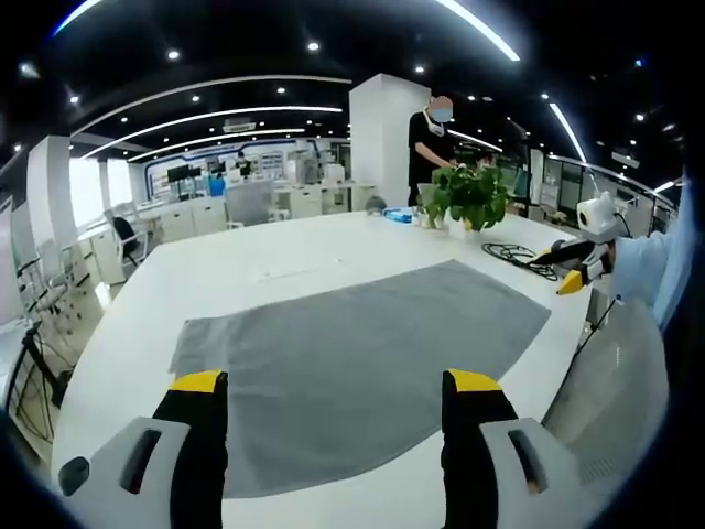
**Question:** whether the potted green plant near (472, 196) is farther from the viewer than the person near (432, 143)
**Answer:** No

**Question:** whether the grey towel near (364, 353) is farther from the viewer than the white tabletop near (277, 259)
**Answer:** No

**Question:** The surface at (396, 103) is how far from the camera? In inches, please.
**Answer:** 115.3 in

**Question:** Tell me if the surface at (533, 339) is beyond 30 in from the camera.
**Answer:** No

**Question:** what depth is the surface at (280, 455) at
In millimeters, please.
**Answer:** 179 mm

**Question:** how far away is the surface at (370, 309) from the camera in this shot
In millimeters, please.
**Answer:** 433 mm

